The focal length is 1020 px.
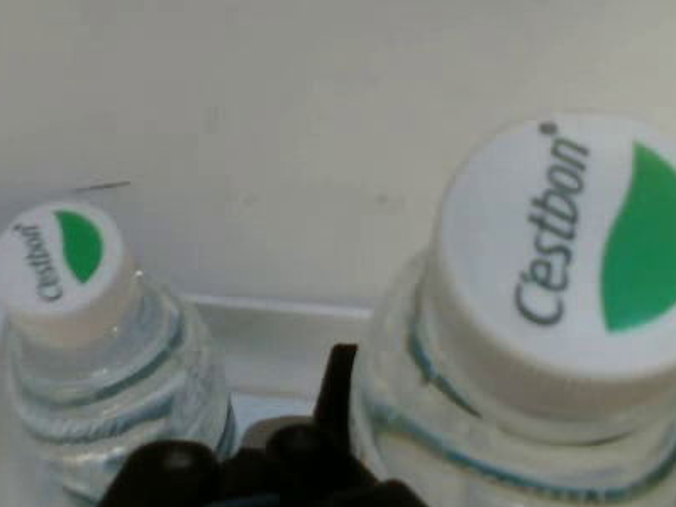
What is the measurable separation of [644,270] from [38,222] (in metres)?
0.168

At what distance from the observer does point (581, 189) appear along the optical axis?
0.119 m

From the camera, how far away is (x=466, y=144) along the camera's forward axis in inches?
19.08

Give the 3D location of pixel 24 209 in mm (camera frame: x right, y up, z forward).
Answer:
(-147, 21, 479)

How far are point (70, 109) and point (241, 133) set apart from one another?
89 mm

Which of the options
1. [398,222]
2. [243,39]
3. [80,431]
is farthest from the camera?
[243,39]

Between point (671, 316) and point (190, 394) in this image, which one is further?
point (190, 394)

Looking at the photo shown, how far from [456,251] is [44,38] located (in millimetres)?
463

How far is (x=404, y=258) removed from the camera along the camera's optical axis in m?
0.456

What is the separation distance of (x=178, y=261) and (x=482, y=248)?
358 mm

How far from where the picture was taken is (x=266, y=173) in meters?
0.482

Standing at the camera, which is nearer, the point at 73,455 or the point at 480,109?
the point at 73,455

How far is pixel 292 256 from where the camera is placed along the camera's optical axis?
0.459 m

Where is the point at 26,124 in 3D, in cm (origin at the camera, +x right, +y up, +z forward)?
(-15.4, 6.4, 50.3)

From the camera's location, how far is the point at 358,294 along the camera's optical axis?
44.9 cm

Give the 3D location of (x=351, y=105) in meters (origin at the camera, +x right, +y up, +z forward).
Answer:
(0.007, 0.072, 0.499)

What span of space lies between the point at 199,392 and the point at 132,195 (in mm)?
205

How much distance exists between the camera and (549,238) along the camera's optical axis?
0.115m

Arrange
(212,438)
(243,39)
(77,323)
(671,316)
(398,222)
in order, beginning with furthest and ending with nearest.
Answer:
(243,39), (398,222), (212,438), (77,323), (671,316)

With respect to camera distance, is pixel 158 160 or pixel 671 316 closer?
pixel 671 316

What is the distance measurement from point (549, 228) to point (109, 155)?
1.320ft

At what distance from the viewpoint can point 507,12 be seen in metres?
0.524

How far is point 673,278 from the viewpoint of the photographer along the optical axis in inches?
4.44
